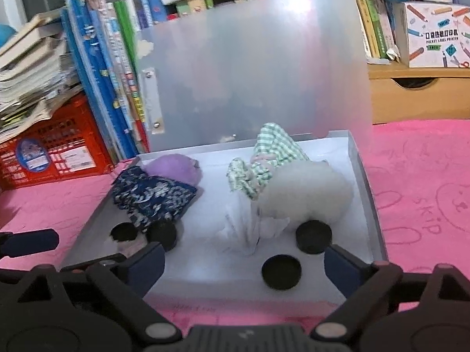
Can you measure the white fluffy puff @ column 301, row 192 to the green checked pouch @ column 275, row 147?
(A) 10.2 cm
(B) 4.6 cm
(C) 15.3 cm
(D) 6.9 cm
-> D
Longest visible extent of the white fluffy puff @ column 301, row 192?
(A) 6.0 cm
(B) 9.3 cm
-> B
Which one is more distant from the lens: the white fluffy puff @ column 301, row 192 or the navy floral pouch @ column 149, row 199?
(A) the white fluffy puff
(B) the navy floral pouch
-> B
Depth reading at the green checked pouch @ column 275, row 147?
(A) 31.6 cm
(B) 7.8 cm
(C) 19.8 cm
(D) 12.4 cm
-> A
